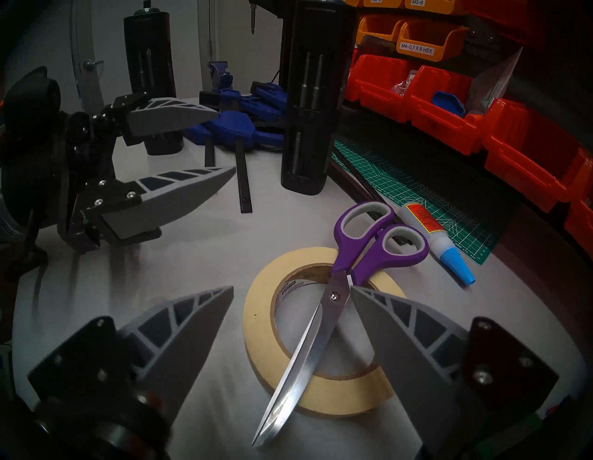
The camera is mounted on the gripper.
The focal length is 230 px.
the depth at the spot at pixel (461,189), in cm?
33.9 cm.

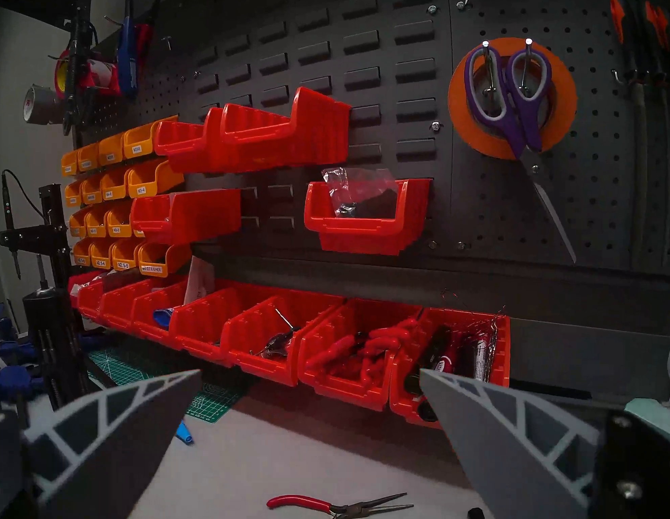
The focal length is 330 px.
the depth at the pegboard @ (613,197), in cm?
34.9 cm.

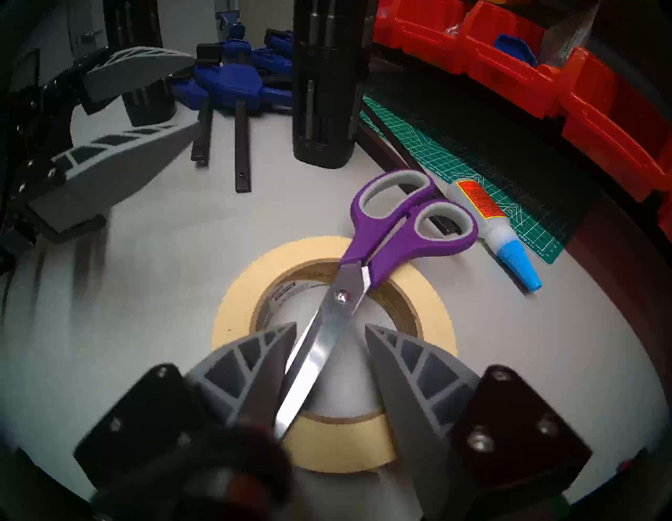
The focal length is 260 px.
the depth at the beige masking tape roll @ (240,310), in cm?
11.9 cm.

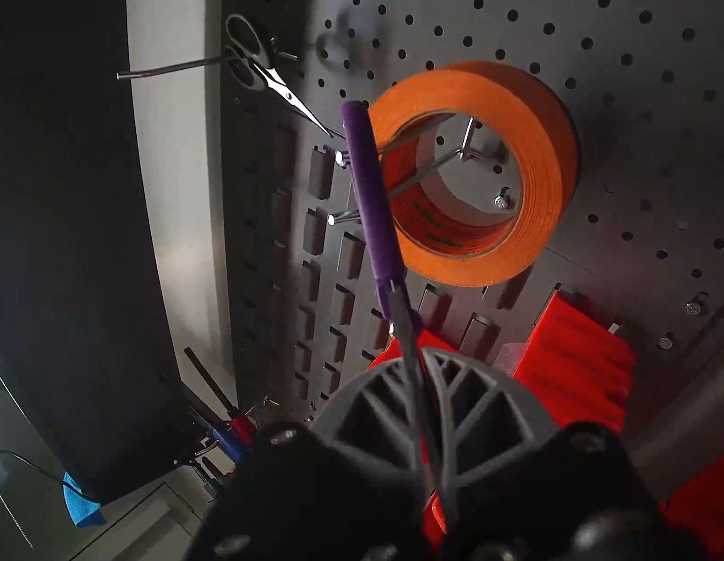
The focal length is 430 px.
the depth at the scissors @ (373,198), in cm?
14.0 cm.

